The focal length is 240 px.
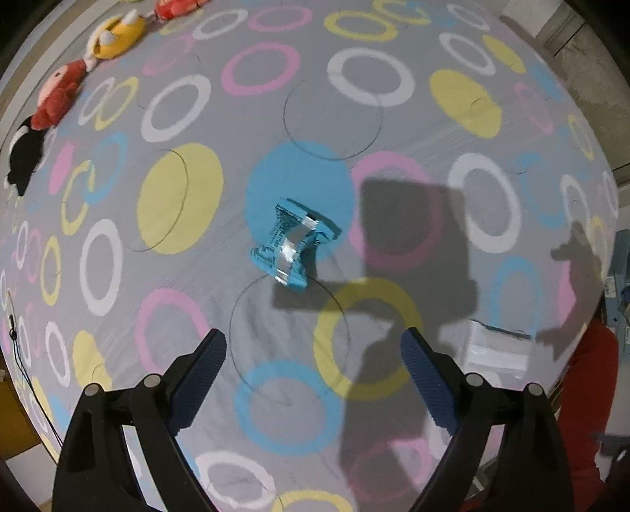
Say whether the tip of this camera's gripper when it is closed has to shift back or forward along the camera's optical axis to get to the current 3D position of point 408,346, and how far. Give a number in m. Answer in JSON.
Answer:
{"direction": "back", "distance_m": 0.027}

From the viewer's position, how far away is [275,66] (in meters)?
0.210

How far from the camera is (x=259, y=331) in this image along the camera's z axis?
7.58 inches

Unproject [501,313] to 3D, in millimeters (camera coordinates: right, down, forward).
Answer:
(192, 49, 187)

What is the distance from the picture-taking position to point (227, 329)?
193 millimetres

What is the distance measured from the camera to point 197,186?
20.2 centimetres

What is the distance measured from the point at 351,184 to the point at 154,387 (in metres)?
0.197

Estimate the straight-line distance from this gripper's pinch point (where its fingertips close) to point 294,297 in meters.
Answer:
0.066

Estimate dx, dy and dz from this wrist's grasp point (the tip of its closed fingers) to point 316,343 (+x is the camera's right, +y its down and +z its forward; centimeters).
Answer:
(0.3, 2.9, 6.1)

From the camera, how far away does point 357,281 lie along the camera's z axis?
194mm

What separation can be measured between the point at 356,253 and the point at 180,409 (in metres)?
0.165

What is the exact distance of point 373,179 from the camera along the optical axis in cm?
19.9

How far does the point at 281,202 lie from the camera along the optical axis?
19.0cm

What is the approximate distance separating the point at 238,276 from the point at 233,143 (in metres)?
0.128

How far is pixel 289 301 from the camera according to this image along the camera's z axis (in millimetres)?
194

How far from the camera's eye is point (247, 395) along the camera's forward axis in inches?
7.44

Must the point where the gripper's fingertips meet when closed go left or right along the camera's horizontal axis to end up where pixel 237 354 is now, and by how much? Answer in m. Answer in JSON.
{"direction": "left", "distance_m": 0.065}

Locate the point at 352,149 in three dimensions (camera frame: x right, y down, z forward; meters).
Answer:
(0.036, -0.105, 0.200)

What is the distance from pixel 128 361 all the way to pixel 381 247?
0.942 feet

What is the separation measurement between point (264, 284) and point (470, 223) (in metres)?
0.199

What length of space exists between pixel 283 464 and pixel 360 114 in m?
0.361

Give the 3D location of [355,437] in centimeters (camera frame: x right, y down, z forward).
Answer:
(4.0, 16.3, 18.4)
